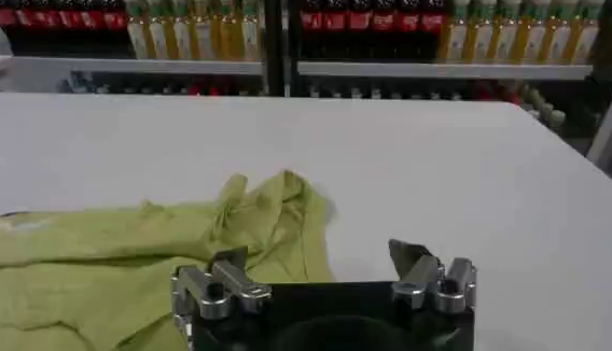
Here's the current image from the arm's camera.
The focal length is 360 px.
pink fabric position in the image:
Not in frame
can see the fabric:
Yes
